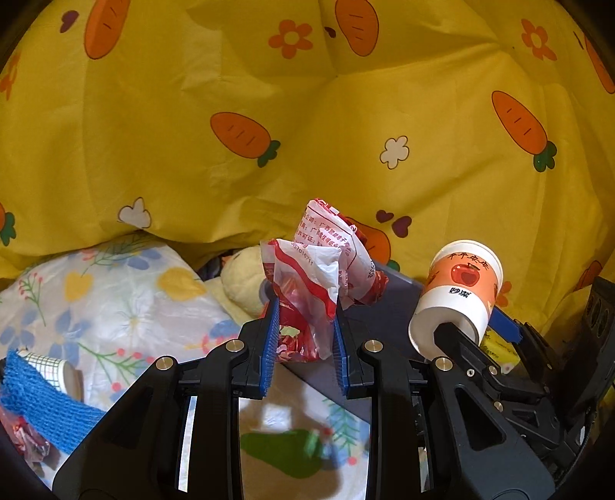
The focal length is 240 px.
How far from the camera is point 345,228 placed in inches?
4.12

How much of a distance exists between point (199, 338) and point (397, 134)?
474 millimetres

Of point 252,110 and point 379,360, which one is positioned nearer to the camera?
point 379,360

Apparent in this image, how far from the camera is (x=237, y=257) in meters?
0.423

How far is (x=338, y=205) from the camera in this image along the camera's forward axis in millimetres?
503

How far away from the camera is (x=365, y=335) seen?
85mm

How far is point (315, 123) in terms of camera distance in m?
0.470

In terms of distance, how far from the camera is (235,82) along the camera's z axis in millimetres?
336

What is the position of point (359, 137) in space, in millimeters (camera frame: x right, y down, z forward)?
(114, -224, 443)

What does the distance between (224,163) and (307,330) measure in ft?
1.340

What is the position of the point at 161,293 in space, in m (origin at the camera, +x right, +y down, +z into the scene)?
(-0.203, 0.068, 0.283)

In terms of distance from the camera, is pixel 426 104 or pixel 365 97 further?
pixel 365 97

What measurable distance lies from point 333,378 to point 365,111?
0.473 m

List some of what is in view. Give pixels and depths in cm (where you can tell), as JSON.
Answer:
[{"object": "blue knitted cloth", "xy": [42, 404]}, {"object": "checked paper cup", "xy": [58, 373]}, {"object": "floral sheet", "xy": [115, 292], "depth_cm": 24.8}, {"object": "bin", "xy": [400, 285], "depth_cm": 37.5}]

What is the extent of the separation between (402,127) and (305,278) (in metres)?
0.415

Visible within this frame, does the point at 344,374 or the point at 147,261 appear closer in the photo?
the point at 344,374

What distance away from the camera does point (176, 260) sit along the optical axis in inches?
13.77

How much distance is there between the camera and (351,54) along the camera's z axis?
0.348 metres
